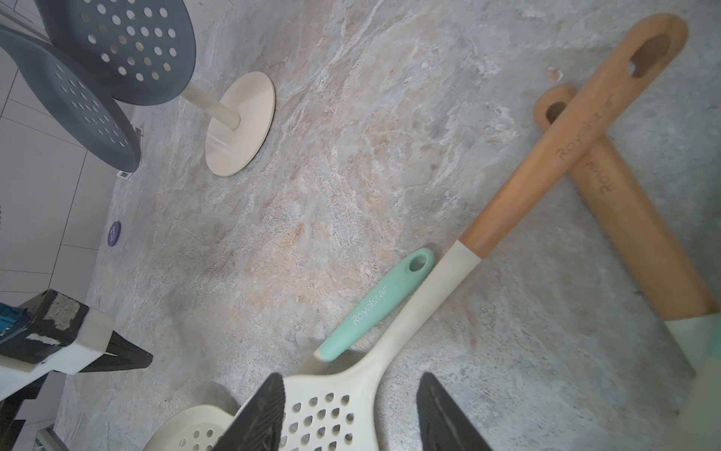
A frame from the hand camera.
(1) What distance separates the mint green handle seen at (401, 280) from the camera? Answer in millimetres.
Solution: 185 mm
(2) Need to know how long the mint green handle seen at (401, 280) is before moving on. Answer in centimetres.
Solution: 12.1 cm
